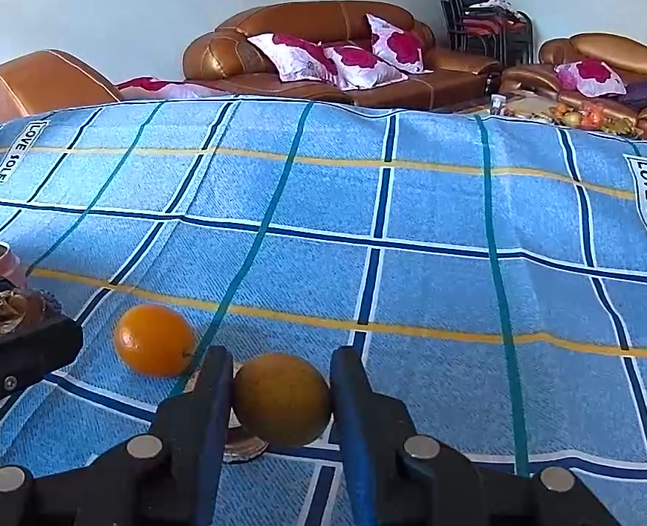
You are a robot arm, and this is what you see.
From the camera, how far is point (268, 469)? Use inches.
6.6 inches.
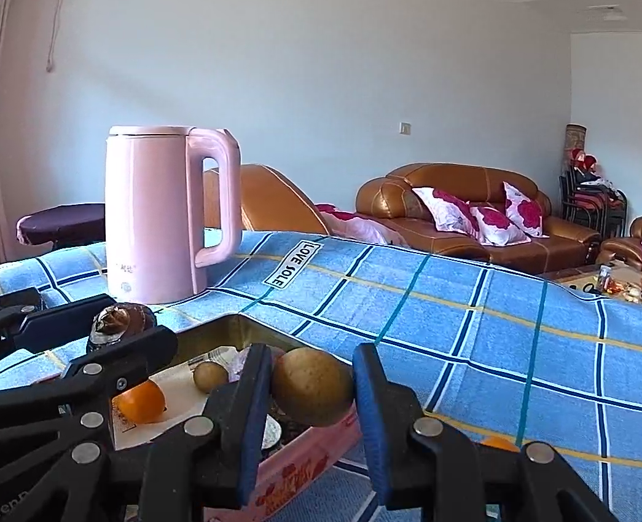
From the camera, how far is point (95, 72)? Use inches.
69.2 inches.
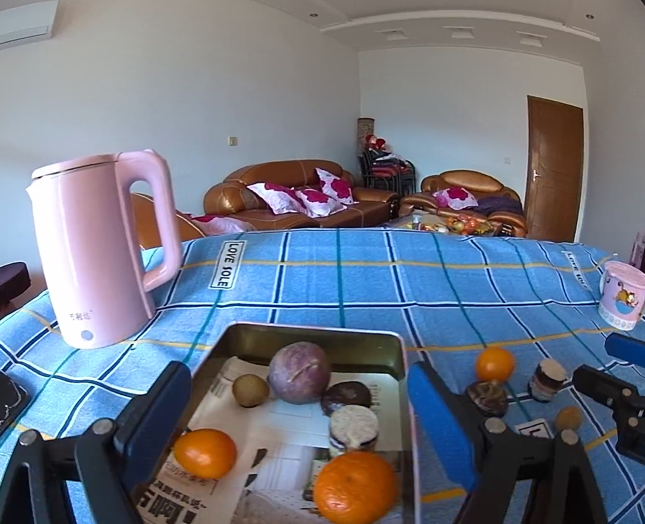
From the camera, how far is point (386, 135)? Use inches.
164.9 inches.
